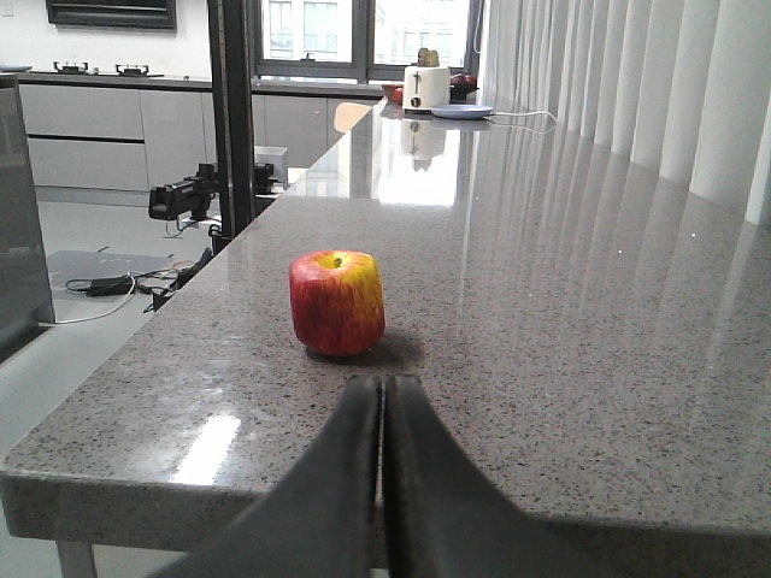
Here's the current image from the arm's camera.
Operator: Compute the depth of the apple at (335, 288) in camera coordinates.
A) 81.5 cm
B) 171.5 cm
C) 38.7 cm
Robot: C
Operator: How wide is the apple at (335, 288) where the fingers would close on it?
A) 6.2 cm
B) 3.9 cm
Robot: A
